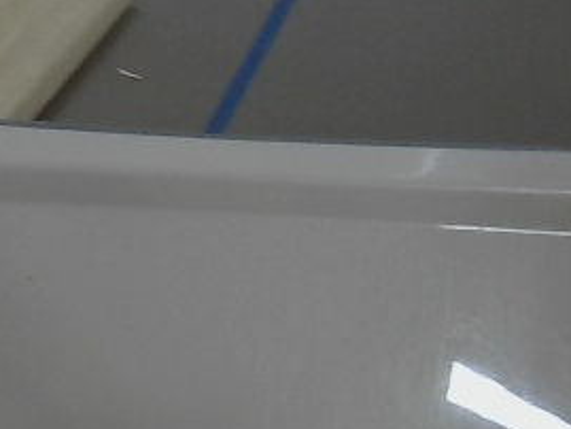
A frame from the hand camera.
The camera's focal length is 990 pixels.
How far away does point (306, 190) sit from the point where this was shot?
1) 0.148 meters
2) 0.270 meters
2
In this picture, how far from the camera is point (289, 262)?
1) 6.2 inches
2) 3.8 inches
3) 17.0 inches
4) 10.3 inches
4
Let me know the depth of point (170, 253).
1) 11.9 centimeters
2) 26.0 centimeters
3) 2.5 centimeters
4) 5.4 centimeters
2
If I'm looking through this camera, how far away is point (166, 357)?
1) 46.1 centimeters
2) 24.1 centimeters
2
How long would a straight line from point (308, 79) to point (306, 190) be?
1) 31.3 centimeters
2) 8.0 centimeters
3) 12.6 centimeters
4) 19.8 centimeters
1
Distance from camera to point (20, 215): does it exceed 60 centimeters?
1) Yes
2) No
2
